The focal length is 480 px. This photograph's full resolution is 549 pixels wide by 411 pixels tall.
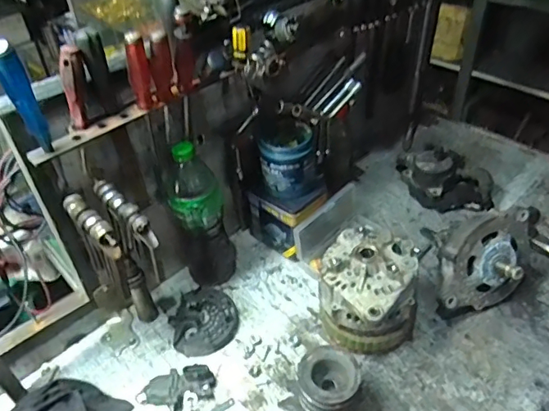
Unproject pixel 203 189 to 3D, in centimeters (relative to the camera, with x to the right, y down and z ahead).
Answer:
(-10.3, -2.3, 69.6)

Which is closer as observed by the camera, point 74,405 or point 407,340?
point 74,405

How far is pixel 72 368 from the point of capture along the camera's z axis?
725mm

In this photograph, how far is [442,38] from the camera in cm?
174.4

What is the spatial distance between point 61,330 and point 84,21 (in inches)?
33.06

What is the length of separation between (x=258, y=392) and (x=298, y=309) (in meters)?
0.153

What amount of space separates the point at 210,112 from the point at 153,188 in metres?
0.143

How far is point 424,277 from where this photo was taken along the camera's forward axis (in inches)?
32.06

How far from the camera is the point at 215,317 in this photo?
763 mm

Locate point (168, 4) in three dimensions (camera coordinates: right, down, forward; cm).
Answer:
(-12.5, -23.6, 56.2)

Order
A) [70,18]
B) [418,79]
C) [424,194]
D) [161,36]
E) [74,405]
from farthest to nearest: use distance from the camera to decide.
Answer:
[70,18] → [418,79] → [424,194] → [74,405] → [161,36]

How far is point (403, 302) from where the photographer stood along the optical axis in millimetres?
654

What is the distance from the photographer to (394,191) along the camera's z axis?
984 millimetres

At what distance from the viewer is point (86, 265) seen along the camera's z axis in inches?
27.42

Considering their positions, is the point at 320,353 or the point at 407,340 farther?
the point at 407,340

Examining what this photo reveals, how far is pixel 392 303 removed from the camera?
62.5 cm

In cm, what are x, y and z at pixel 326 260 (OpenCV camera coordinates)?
(7.4, 7.9, 68.3)

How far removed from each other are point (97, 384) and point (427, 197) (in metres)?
0.673

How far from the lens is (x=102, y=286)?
0.738m

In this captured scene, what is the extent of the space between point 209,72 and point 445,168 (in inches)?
20.67

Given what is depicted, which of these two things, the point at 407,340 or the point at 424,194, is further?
the point at 424,194

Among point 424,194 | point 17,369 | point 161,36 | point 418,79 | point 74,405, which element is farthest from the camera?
point 418,79

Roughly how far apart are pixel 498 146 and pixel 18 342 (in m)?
1.015
